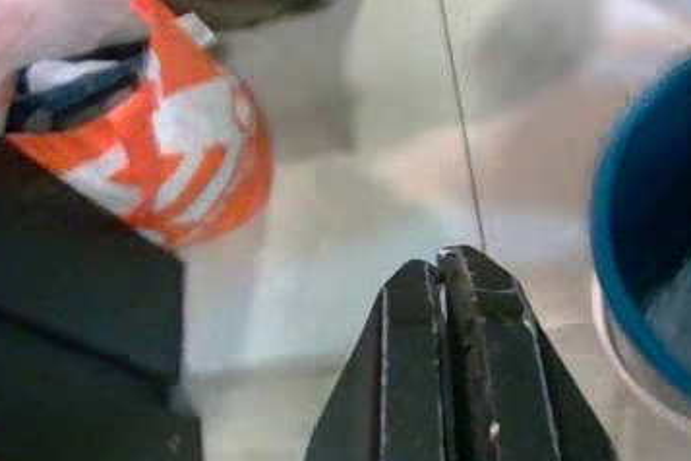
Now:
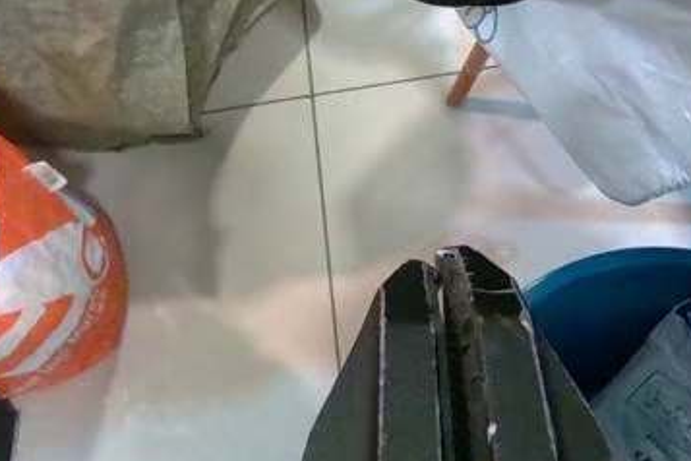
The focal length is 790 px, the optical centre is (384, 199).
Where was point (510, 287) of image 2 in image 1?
on the gripper
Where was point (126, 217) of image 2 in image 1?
[266, 88]
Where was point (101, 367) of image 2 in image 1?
[254, 222]
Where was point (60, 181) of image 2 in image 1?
[208, 34]
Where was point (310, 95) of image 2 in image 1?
out of view
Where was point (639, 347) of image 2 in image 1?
out of view
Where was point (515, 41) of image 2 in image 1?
out of view
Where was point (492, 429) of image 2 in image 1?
on the gripper
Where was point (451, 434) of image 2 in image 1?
on the gripper
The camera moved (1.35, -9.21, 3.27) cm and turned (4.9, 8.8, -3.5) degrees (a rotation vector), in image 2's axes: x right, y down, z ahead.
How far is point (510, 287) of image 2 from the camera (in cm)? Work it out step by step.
In image 1: it moves with the camera, so can't triangulate
Depth by eye ≈ 9.0 cm
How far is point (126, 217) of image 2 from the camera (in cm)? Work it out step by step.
In image 1: (266, 88)
Lens distortion: small
Corrected for the turn = (266, 88) rotated by (-4.9, -8.8, 3.5) degrees = (145, 143)
Disparity in y = 143 - 217 = -74 px
Pixels from centre = 143 - 199 = -56 px
Depth = (focal length * move down - pixels from centre * move ahead) / disparity = (790 * (-9.21) - (-56) * 3.27) / (-74) = (-7275.9 - (-183.12)) / (-74) = -7092.78 / (-74) = 95.8 cm
